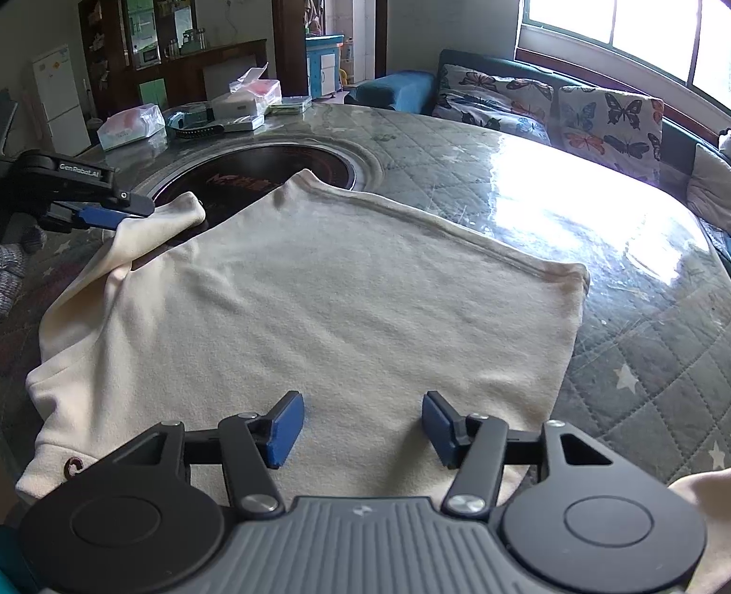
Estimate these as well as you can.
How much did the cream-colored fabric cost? Can't tell from the photo.
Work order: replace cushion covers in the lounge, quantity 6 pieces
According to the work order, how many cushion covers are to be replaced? The work order calls for 6 pieces.
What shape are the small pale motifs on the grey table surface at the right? They are shaped like stars.
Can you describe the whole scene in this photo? A cream-colored piece of fabric is spread out on a grey table surface with a quilted, star-dotted pattern, with black and blue gripper parts at the bottom edge and another black device at the left. Behind the table are a blue sofa with patterned cushions beneath a bright window, and some wooden furniture and a white refrigerator-like cabinet.
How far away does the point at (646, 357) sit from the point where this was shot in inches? about 7.6 inches
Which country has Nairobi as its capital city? Nairobi is the capital of Kenya.
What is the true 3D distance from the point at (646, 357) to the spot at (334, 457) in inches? about 8.9 inches
